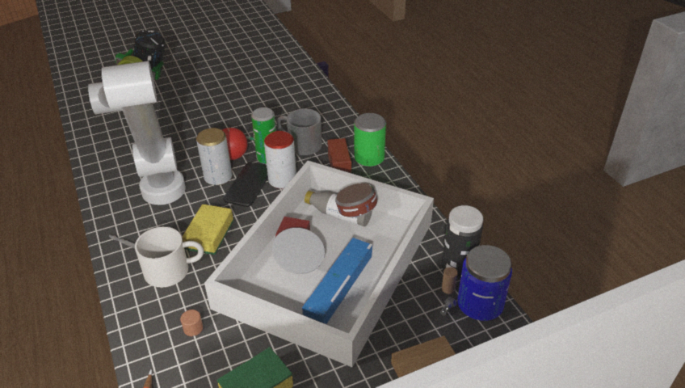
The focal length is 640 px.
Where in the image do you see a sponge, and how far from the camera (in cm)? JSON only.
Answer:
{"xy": [208, 228], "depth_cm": 134.5}

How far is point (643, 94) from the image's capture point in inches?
95.18

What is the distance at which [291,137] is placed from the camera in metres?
1.437

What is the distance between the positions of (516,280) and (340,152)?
1.067m

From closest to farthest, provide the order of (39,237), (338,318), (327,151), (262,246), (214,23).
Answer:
(338,318), (262,246), (327,151), (214,23), (39,237)

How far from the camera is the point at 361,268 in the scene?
1284 millimetres

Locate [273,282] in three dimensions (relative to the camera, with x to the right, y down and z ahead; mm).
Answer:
(-137, 175, 1275)

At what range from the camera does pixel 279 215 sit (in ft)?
4.488

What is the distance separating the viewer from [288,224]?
51.93 inches

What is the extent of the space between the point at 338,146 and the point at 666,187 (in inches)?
68.99

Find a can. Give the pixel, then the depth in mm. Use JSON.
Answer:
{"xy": [214, 156], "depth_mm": 1445}

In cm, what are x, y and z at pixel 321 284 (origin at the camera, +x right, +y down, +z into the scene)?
(-3.9, 17.1, 122.2)

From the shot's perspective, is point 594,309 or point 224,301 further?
point 224,301

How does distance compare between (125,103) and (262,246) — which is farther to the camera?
(262,246)

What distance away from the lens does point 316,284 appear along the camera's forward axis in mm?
1270

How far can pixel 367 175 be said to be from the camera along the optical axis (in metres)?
1.527

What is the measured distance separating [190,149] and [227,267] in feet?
1.622

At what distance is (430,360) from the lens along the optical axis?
110.5cm

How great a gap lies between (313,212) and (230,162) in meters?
0.280

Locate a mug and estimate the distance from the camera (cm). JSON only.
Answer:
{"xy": [160, 247], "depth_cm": 131.8}
